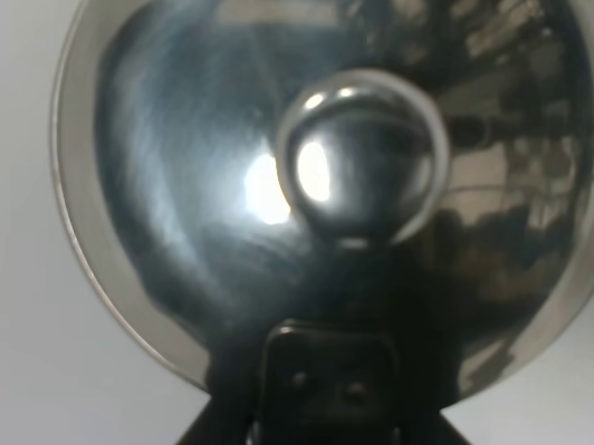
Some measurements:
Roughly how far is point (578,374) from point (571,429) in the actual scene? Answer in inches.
A straight line from point (578,374) to point (571,429) would be 1.0 inches long.

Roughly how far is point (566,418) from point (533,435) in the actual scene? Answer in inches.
A straight line from point (566,418) to point (533,435) would be 0.7 inches long.

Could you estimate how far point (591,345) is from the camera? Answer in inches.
In this image, the depth of point (591,345) is roughly 8.6 inches.

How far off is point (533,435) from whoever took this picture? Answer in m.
The range from the camera to point (533,435) is 0.253 meters.

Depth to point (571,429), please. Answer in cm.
Point (571,429) is at a depth of 24.0 centimeters.

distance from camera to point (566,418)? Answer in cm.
Point (566,418) lies at roughly 23.9 centimeters from the camera.

